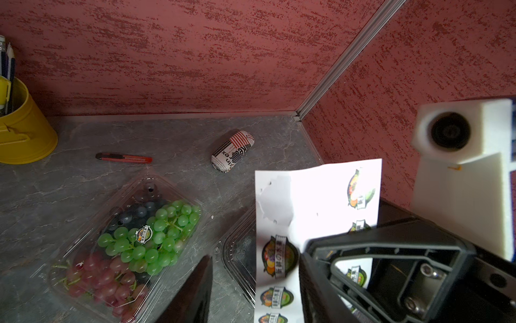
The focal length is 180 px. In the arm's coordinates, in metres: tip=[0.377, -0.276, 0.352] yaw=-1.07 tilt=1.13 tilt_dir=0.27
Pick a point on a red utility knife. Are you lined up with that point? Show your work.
Red utility knife: at (104, 156)
Going straight down, the gripper lands at: (256, 262)
Gap right in the picture ≈ -0.199 m
Gap up in the picture ≈ 0.213 m
Picture right, in the arm's axes = (cos(yaw), sin(yaw)) = (cos(-1.07), sin(-1.07)) = (0.480, -0.877)
Picture up, in the arm's axes = (-sin(yaw), cos(yaw)) = (0.877, 0.480)
Move = gap right × picture right + gap up × picture up = -0.199 × (0.480, -0.877) + 0.213 × (0.877, 0.480) = (0.091, 0.277) m
Target = tip + move = (0.377, -0.276) + (0.091, 0.277) = (0.468, 0.001) m
Length of the move = √(0.091² + 0.277²) = 0.292 m
Lined up (within 0.02 m)? 0.292 ≥ 0.02, so no
